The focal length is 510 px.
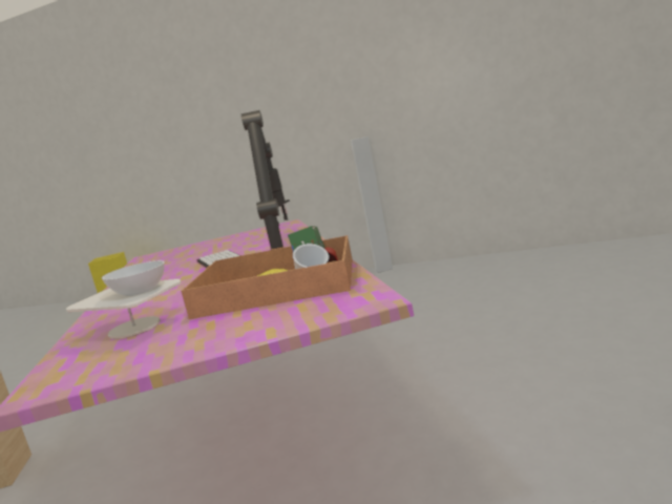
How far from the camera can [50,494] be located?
5.980 feet

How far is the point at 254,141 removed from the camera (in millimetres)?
1639

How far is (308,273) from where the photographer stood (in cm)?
120.5

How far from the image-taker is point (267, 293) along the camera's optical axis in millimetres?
1221

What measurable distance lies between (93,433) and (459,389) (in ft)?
5.092

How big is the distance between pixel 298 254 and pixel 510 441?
35.96 inches

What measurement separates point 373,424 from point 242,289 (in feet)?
2.904

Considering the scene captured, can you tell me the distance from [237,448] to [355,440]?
43.9 cm

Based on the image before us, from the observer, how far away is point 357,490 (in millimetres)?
1514

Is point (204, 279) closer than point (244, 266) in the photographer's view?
Yes

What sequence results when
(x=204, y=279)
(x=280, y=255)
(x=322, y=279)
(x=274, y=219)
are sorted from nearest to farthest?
(x=322, y=279) < (x=204, y=279) < (x=280, y=255) < (x=274, y=219)

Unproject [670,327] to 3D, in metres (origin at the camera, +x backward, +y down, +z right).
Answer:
(-2.088, 0.305, 1.360)

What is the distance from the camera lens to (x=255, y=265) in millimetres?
1514

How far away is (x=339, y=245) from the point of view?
4.882 feet

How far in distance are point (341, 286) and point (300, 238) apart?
0.203 metres

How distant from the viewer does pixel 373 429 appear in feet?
5.918

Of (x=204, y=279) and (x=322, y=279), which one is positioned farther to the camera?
(x=204, y=279)

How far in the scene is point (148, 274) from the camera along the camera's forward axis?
1.176 m

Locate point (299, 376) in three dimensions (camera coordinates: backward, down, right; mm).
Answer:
(-2339, 567, -165)

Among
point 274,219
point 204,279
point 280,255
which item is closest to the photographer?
point 204,279

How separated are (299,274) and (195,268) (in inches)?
30.55

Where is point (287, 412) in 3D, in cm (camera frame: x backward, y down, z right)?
(-204.7, 63.8, -19.5)
